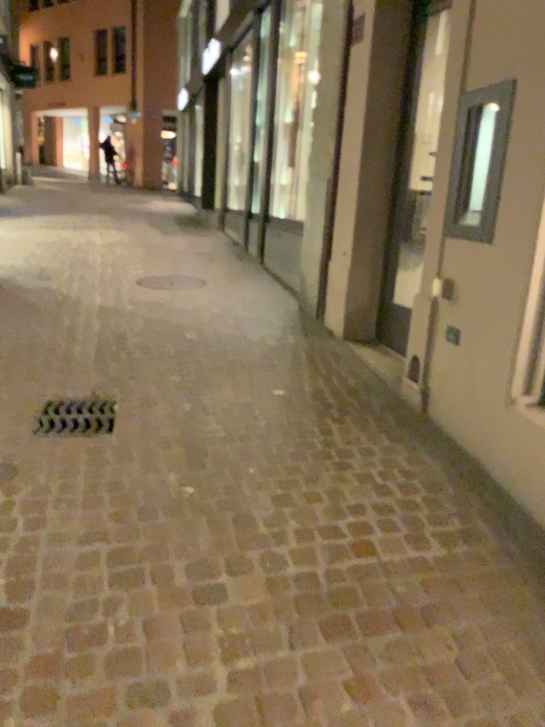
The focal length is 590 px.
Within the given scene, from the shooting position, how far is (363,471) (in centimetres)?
253

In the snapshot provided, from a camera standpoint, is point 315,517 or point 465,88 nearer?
point 315,517

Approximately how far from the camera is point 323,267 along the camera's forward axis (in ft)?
16.0

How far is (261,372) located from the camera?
361 centimetres

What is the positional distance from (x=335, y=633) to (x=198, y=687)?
0.41m

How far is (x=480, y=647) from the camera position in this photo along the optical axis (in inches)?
65.2

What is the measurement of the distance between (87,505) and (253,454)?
740 millimetres

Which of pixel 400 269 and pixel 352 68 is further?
pixel 400 269

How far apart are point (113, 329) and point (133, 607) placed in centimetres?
282

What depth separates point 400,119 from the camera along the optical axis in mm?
4156

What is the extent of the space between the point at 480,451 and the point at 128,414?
1.68m

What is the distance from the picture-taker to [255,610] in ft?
5.73

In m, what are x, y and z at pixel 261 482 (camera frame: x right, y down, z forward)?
(-0.04, 0.52, 2.41)

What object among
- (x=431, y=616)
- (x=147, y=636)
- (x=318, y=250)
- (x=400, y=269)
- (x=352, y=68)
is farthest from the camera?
(x=318, y=250)

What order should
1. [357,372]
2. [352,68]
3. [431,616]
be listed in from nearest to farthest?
[431,616] → [357,372] → [352,68]

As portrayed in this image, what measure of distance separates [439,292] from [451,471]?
960 mm

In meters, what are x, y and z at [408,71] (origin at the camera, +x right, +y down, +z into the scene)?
(0.94, -1.95, 4.08)

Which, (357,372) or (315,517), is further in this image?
(357,372)

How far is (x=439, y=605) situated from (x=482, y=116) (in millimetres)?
2082

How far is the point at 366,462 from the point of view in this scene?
2.60 meters

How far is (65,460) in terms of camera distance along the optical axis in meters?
2.52

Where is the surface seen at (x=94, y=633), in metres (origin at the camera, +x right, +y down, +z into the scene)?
(-0.49, 0.77, 1.64)

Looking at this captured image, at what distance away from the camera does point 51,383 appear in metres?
3.33
